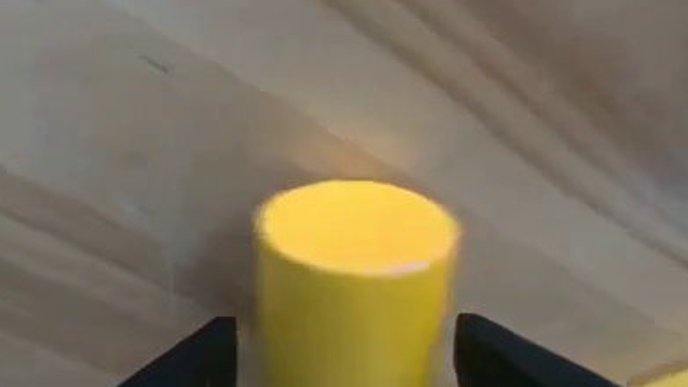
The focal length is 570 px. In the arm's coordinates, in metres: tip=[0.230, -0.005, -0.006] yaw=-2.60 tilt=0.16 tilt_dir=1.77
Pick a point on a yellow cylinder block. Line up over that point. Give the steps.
Yellow cylinder block: at (354, 345)
Spot straight below the gripper: (355, 338)
Error right in the image ≈ -0.002 m
Error up in the image ≈ 0.013 m
Image right, in the arm's axes = (cos(yaw), sin(yaw)) = (cos(-2.60), sin(-2.60)) = (-0.857, -0.516)
Image up, in the arm's axes = (-sin(yaw), cos(yaw)) = (0.516, -0.857)
Move = error right × image right + error up × image up = -0.002 × (-0.857, -0.516) + 0.013 × (0.516, -0.857) = (0.008, -0.010) m
New position = tip + move = (0.230, -0.005) + (0.008, -0.010) = (0.238, -0.015) m
Distance to move = √(0.008² + (-0.010)²) = 0.013 m
Already lined up (within 0.02 m)? 0.013 < 0.02, so yes
